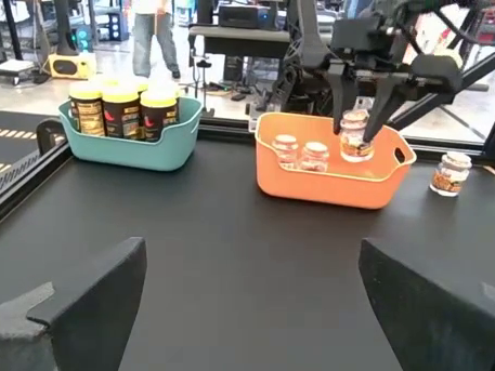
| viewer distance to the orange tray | 45cm |
